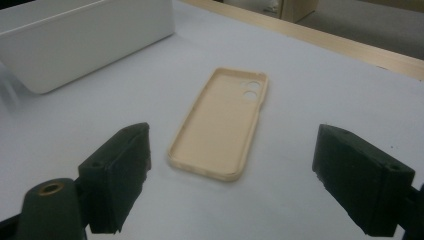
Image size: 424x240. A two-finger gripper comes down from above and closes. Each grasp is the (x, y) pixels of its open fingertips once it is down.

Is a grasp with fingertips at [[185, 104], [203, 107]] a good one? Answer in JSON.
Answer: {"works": true}

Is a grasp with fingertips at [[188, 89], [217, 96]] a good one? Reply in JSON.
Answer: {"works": true}

